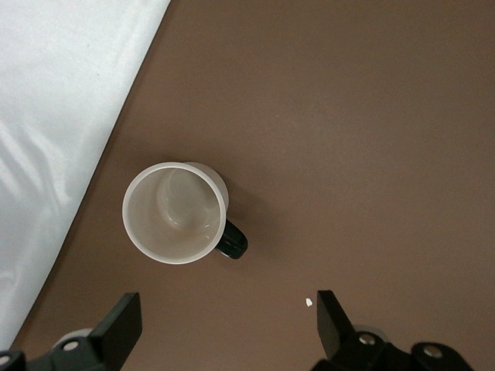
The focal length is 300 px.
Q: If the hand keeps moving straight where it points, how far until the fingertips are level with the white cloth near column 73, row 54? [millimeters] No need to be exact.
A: 197
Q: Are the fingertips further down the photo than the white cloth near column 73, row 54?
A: yes
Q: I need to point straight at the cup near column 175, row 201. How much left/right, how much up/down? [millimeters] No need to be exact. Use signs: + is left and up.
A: +74, +20
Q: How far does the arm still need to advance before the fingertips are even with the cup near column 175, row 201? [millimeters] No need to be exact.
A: 196
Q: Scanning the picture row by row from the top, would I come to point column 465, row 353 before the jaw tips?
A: no
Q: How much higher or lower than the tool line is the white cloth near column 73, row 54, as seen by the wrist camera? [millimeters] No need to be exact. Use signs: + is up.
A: +189
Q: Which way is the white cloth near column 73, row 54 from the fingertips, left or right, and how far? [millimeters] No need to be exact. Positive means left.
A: +187
